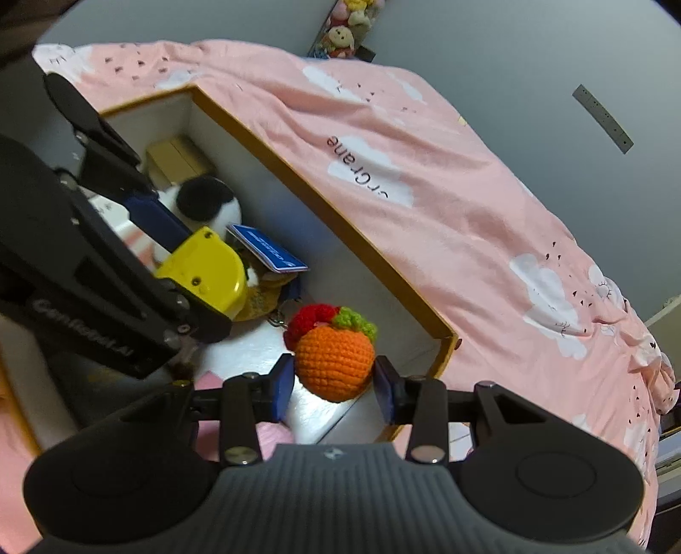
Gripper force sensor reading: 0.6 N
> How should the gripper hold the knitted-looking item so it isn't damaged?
Gently, without squeezing or snagging the yarn
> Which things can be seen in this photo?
Gripper, robot arm, crocheted item, open box, keyring, yellow object, bedding, plush toys
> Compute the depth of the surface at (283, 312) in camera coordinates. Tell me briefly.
I'd say 26.4 cm.
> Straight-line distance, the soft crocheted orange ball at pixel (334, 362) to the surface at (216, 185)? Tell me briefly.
14.9 cm or so.
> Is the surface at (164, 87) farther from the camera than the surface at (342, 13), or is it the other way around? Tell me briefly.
The surface at (342, 13) is deeper.
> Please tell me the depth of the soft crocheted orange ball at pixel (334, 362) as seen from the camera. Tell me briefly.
Roughly 12.4 cm from the viewpoint.
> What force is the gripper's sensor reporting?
The gripper's sensor is reporting a force of 0.6 N.
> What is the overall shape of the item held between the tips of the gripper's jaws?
Round, like a ball
